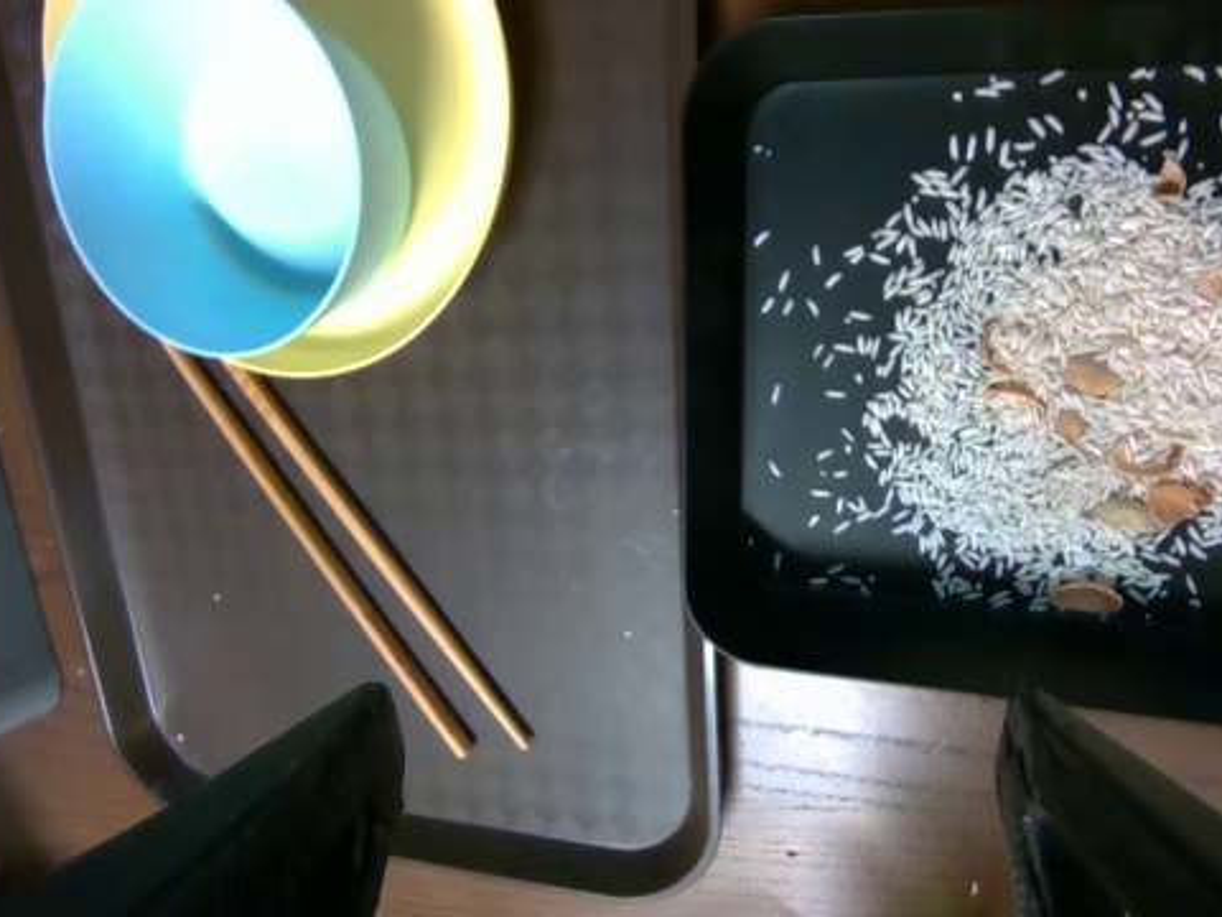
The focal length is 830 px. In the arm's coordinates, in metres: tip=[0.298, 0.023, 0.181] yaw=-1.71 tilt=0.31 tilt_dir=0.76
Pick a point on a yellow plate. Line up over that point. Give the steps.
Yellow plate: at (428, 42)
Where the gripper would land: (833, 429)
Error right in the picture: about -0.136 m
Error up in the picture: about 0.124 m
Picture right, in the arm's axes = (cos(yaw), sin(yaw)) = (cos(-1.71), sin(-1.71)) = (-0.139, -0.990)
Picture up, in the arm's axes = (-sin(yaw), cos(yaw)) = (0.990, -0.139)
Move = error right * picture right + error up * picture up = -0.136 * (-0.139, -0.990) + 0.124 * (0.990, -0.139) = (0.142, 0.117) m
Target = tip + move = (0.298, 0.023) + (0.142, 0.117) = (0.440, 0.140) m
Distance to move = sqrt(0.142^2 + 0.117^2) = 0.184 m
Lined up to begin with (within 0.02 m)? 0.184 >= 0.02, so no
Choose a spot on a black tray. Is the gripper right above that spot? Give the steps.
Black tray: at (826, 113)
Where the gripper would land: (833, 429)
Error right in the picture: about -0.006 m
Error up in the picture: about 0.098 m
Picture right, in the arm's axes = (cos(yaw), sin(yaw)) = (cos(-1.71), sin(-1.71)) = (-0.139, -0.990)
Picture up, in the arm's axes = (-sin(yaw), cos(yaw)) = (0.990, -0.139)
Move = error right * picture right + error up * picture up = -0.006 * (-0.139, -0.990) + 0.098 * (0.990, -0.139) = (0.098, -0.008) m
Target = tip + move = (0.298, 0.023) + (0.098, -0.008) = (0.396, 0.015) m
Distance to move = sqrt(0.098^2 + (-0.008)^2) = 0.098 m
Lined up (within 0.02 m)? 0.098 >= 0.02, so no
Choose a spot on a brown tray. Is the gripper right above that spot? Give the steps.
Brown tray: at (497, 441)
Where the gripper would land: (833, 429)
Error right in the picture: about -0.123 m
Error up in the picture: about -0.011 m
Picture right, in the arm's axes = (cos(yaw), sin(yaw)) = (cos(-1.71), sin(-1.71)) = (-0.139, -0.990)
Picture up, in the arm's axes = (-sin(yaw), cos(yaw)) = (0.990, -0.139)
Move = error right * picture right + error up * picture up = -0.123 * (-0.139, -0.990) + (-0.011) * (0.990, -0.139) = (0.006, 0.123) m
Target = tip + move = (0.298, 0.023) + (0.006, 0.123) = (0.304, 0.146) m
Distance to move = sqrt(0.006^2 + 0.123^2) = 0.123 m
Lined up (within 0.02 m)? 0.123 >= 0.02, so no
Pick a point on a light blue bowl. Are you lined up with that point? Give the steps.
Light blue bowl: at (220, 128)
Where the gripper would land: (833, 429)
Error right in the picture: about -0.225 m
Error up in the picture: about 0.102 m
Picture right, in the arm's axes = (cos(yaw), sin(yaw)) = (cos(-1.71), sin(-1.71)) = (-0.139, -0.990)
Picture up, in the arm's axes = (-sin(yaw), cos(yaw)) = (0.990, -0.139)
Move = error right * picture right + error up * picture up = -0.225 * (-0.139, -0.990) + 0.102 * (0.990, -0.139) = (0.132, 0.209) m
Target = tip + move = (0.298, 0.023) + (0.132, 0.209) = (0.430, 0.232) m
Distance to move = sqrt(0.132^2 + 0.209^2) = 0.247 m
Lined up (within 0.02 m)? 0.247 >= 0.02, so no
